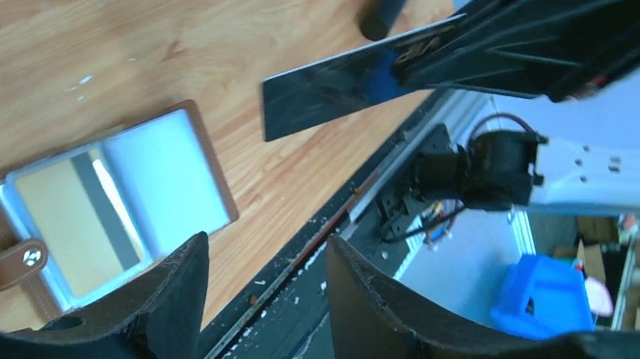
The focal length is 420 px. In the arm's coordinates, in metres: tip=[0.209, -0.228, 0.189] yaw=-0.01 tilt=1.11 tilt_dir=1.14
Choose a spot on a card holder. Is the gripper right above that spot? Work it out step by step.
Card holder: pixel (91, 210)
Where the gripper would land: (104, 228)
Offset right in the picture ≈ -0.009 m
Offset up in the picture ≈ 0.012 m
Picture right, in the arm's axes = (cos(yaw), sin(yaw)) = (cos(-0.01), sin(-0.01)) = (1.000, -0.010)
Picture up, in the arm's axes = (-sin(yaw), cos(yaw)) = (0.010, 1.000)
Move = offset right × picture right + offset up × picture up = -0.009 × (1.000, -0.010) + 0.012 × (0.010, 1.000) = (-0.009, 0.012) m
New position = tip + move = (0.209, -0.228) + (-0.009, 0.012) = (0.200, -0.216) m
Length of the move = √((-0.009)² + 0.012²) = 0.015 m
Lined up (within 0.02 m)? 0.015 < 0.02, so yes
